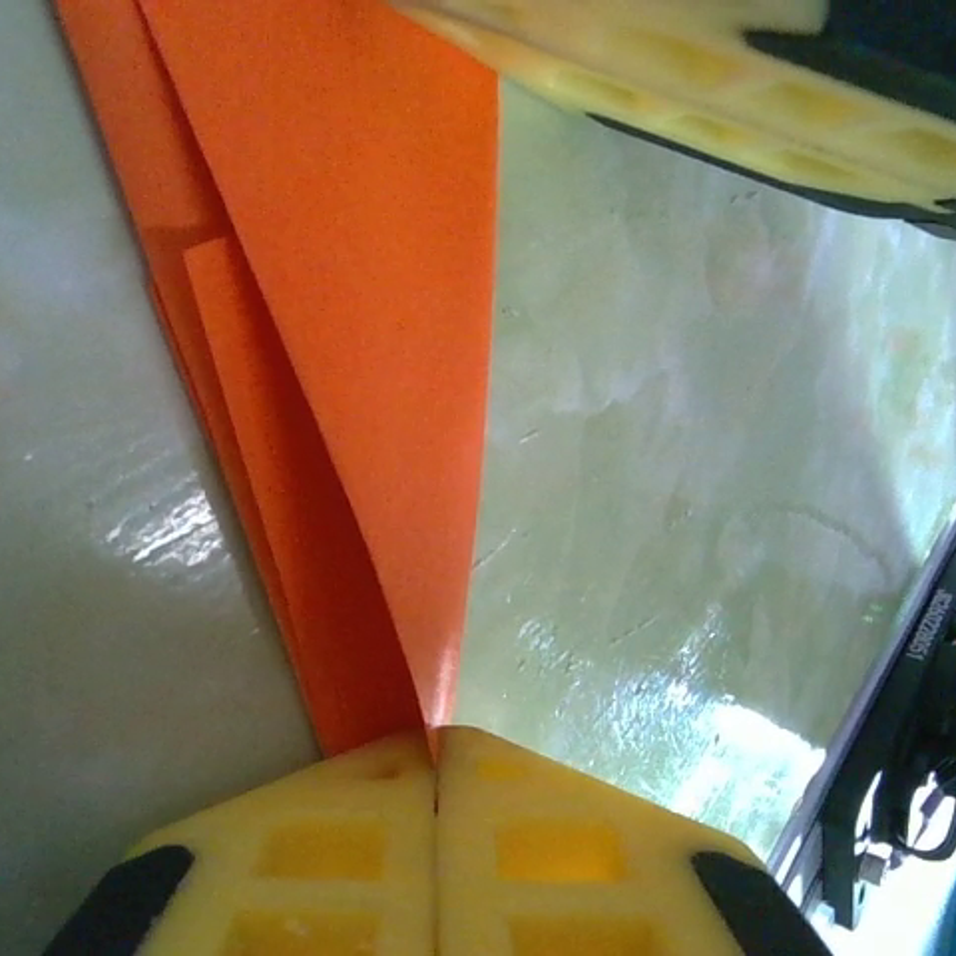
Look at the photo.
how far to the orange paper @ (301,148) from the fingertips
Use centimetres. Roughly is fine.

7 centimetres

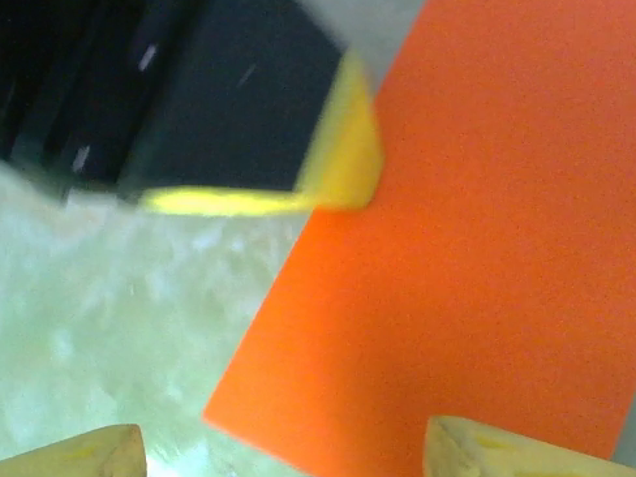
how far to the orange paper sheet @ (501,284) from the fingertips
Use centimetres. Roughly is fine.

9 centimetres

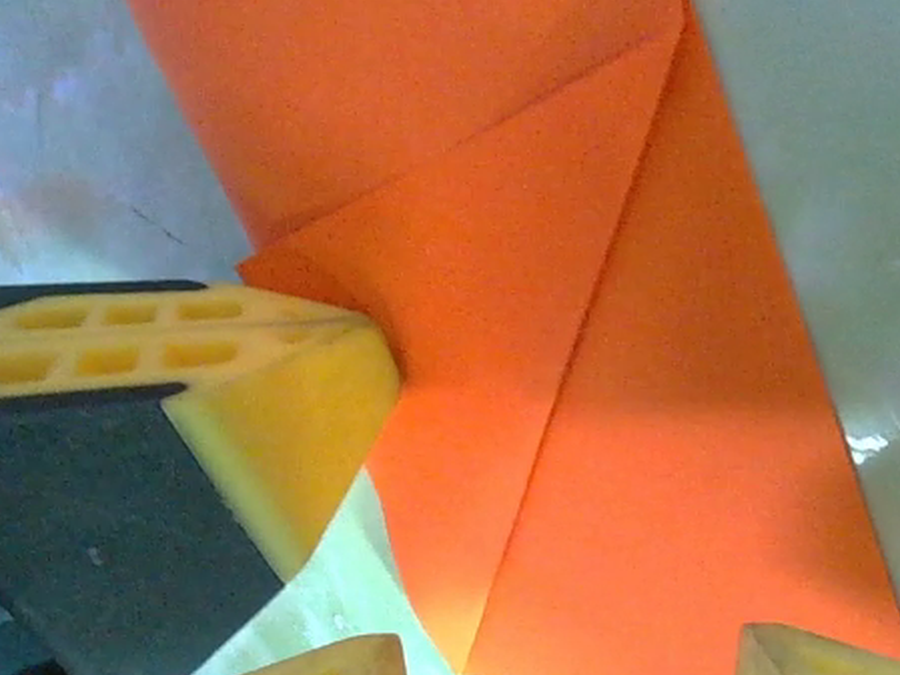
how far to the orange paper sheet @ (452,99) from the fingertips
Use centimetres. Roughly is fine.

8 centimetres

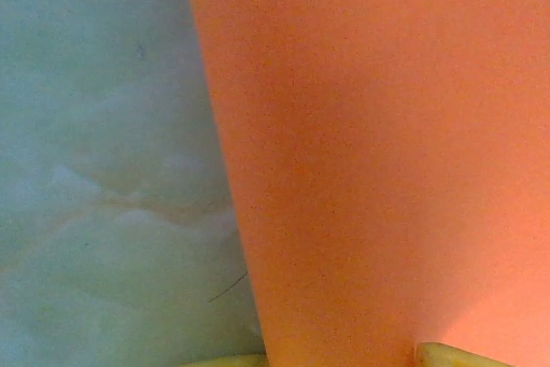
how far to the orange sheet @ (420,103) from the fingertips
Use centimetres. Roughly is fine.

5 centimetres

